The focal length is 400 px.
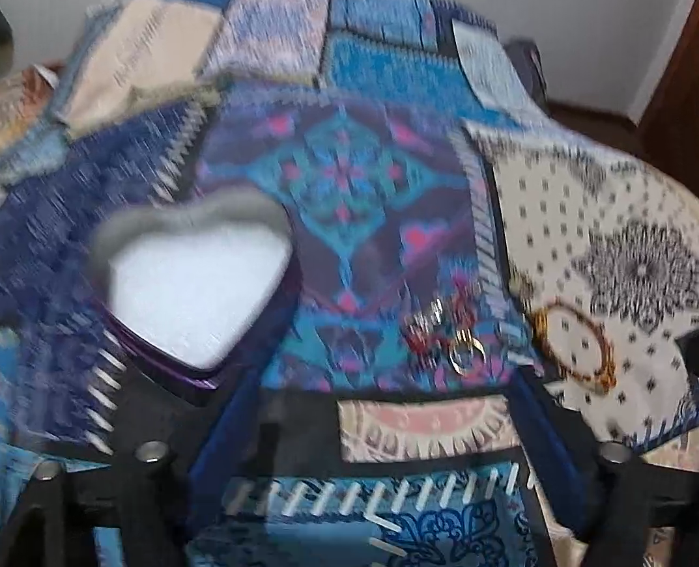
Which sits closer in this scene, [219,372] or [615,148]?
[219,372]

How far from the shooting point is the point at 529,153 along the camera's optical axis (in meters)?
0.287

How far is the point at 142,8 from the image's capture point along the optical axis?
0.441 m

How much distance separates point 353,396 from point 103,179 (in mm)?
199

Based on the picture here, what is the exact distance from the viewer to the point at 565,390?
17.5 centimetres

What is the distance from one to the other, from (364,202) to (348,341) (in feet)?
0.290

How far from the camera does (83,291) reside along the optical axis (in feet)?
0.585

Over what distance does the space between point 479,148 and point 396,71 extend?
314 mm

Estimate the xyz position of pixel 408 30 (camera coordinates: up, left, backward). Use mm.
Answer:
(427, -91, -573)

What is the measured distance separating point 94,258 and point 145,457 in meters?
0.120

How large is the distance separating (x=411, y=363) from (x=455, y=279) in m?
0.063

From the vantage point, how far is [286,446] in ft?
0.473

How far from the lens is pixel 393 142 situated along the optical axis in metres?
0.259

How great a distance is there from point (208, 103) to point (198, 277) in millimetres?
179

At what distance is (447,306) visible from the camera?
209mm

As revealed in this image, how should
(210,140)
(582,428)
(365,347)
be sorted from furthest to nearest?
(210,140)
(365,347)
(582,428)

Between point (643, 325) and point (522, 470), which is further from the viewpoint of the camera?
point (643, 325)

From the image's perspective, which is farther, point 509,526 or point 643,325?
point 643,325

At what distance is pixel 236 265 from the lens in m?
0.169

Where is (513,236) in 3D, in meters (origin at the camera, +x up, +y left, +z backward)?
(0.030, -0.107, -0.246)

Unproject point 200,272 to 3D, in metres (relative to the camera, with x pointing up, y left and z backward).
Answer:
(0.004, 0.065, -0.165)

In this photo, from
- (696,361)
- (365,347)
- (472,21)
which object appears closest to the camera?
(696,361)

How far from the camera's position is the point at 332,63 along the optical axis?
0.501 m
